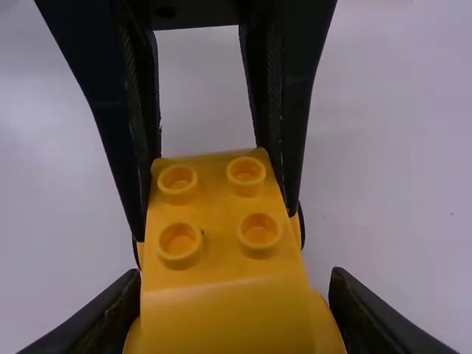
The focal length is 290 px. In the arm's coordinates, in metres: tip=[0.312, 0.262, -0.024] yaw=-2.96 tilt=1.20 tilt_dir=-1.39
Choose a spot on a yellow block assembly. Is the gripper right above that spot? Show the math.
Yellow block assembly: at (225, 289)
Where the gripper would land: (239, 286)
Gap right in the image ~ -0.002 m
Gap up in the image ~ -0.015 m
Image right, in the arm's axes = (cos(yaw), sin(yaw)) = (cos(-2.96), sin(-2.96)) = (-0.984, -0.181)
Image up, in the arm's axes = (-sin(yaw), cos(yaw)) = (0.181, -0.984)
Move = gap right * image right + gap up * image up = -0.002 * (-0.984, -0.181) + (-0.015) * (0.181, -0.984) = (-0.001, 0.015) m
Goal = tip + move = (0.312, 0.262) + (-0.001, 0.015) = (0.311, 0.277) m
Length of the move = sqrt((-0.001)**2 + 0.015**2) = 0.015 m
Lined up (within 0.02 m)? 0.015 < 0.02, so yes
